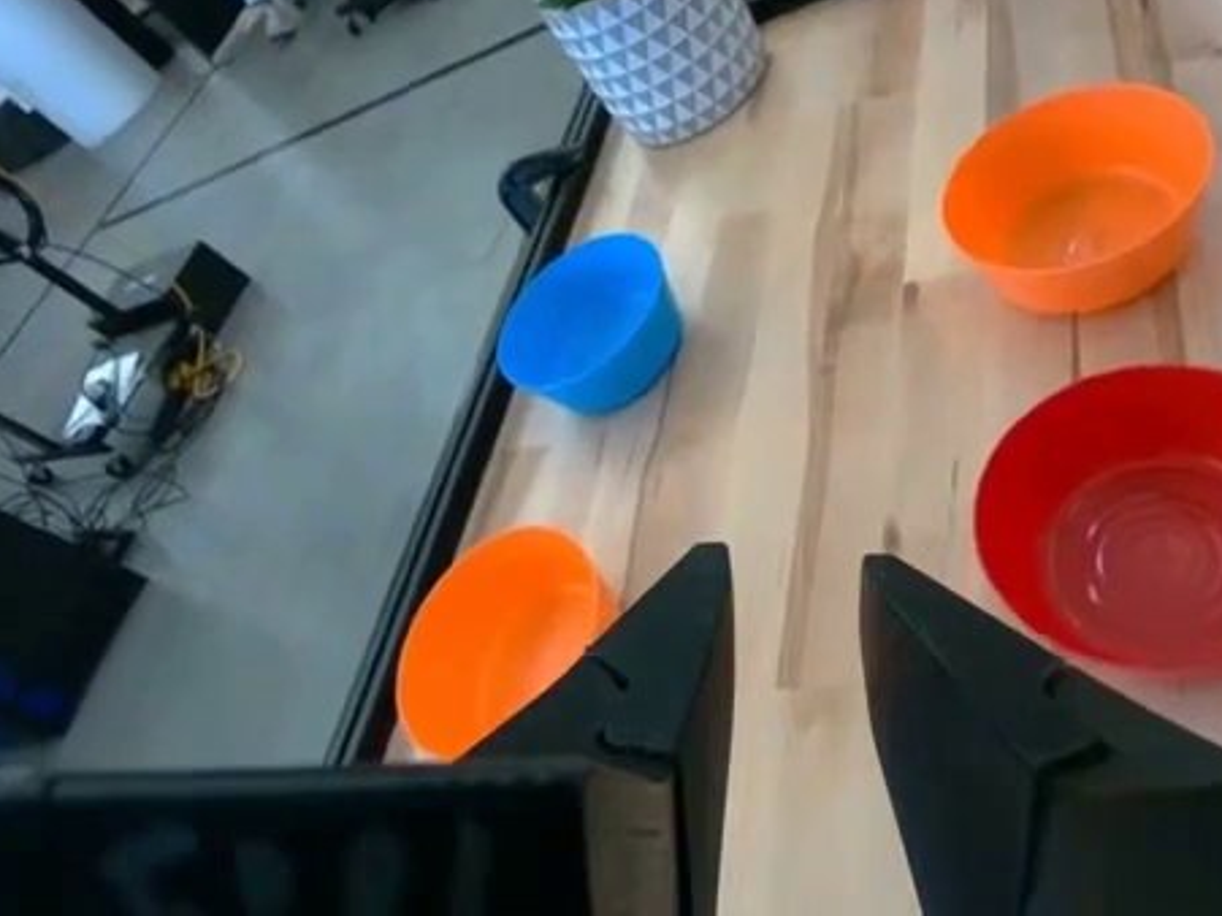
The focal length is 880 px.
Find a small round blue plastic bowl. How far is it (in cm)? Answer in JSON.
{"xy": [600, 318], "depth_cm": 57.7}
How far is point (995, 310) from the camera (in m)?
0.44
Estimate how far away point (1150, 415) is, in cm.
33.5
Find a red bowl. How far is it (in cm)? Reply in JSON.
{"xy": [1166, 510], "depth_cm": 34.0}
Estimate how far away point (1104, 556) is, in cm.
34.1
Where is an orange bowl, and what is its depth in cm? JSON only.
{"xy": [1077, 182], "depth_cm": 45.5}
